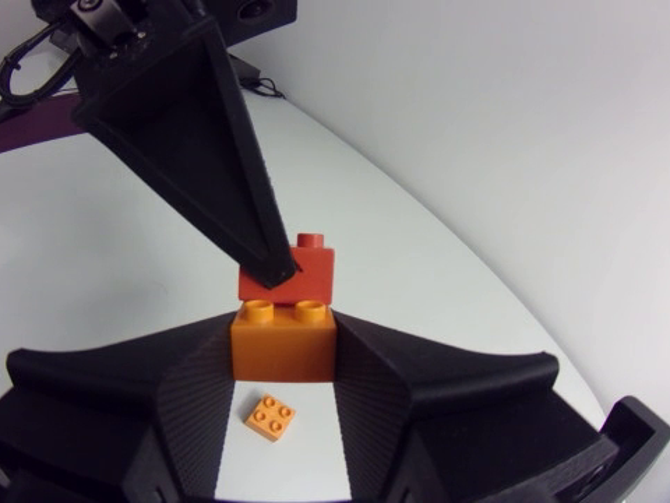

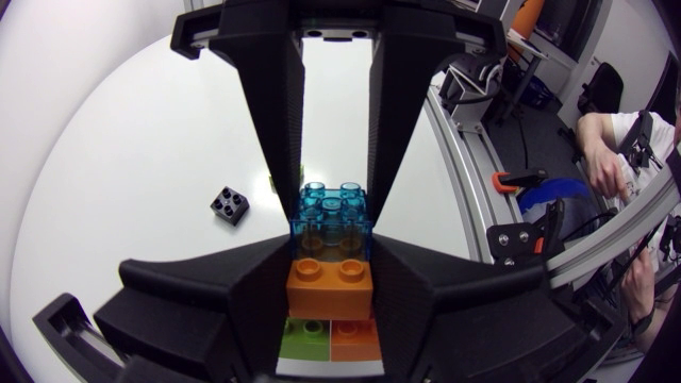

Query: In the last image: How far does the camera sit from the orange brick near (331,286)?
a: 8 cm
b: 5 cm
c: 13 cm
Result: a
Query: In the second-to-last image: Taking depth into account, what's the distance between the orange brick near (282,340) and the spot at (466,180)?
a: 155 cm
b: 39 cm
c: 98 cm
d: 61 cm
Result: d
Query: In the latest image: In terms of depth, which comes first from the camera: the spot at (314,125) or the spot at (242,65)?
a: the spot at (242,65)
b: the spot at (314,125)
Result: a
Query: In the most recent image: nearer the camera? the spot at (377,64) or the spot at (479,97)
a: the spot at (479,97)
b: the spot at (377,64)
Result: b
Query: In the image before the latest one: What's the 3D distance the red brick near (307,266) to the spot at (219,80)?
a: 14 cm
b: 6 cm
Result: b
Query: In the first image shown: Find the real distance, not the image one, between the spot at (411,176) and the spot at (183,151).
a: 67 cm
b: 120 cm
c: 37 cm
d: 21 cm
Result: a
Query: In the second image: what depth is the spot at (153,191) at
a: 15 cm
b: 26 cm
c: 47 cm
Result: b
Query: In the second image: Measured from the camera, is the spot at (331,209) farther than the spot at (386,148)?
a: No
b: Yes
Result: b
